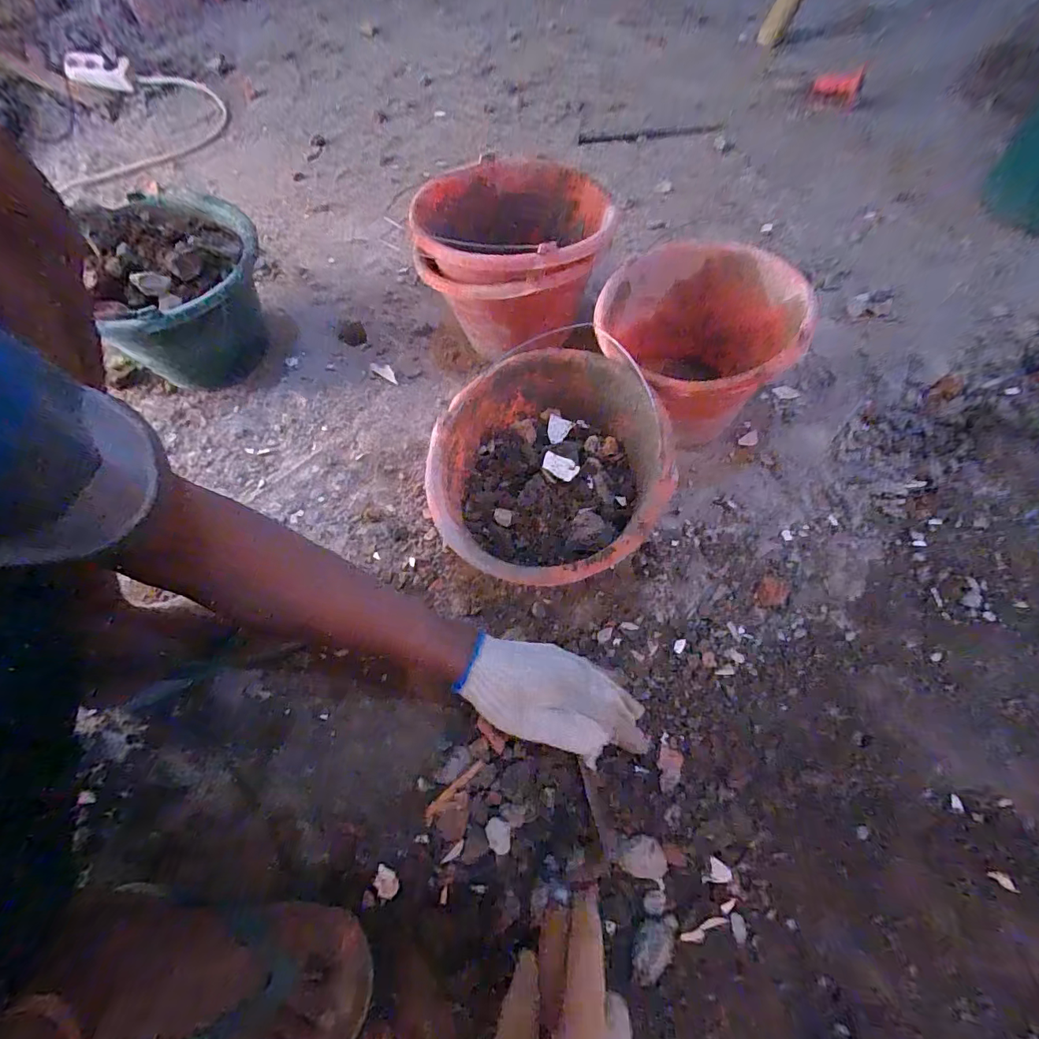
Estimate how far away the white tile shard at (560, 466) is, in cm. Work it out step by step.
Opposite edges: (542, 460), (578, 474)
Real size ≈ 3.9 cm
Size in pixels = sqrt((578 - 542)^2 + (474 - 460)^2) = 39 px
Focal length ≈ 470 px
Depth = focal length * real size / size in pixels = 470 * 3.9 / 39 = 47.0 cm
